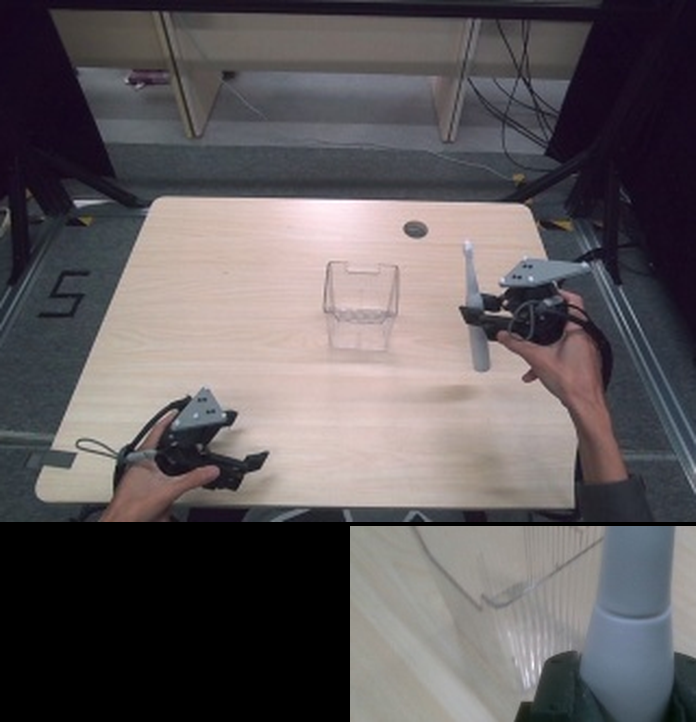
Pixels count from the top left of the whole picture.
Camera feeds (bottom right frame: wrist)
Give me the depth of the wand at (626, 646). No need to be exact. 8 centimetres
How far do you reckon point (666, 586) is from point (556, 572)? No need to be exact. 13 centimetres
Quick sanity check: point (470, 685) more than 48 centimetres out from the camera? No
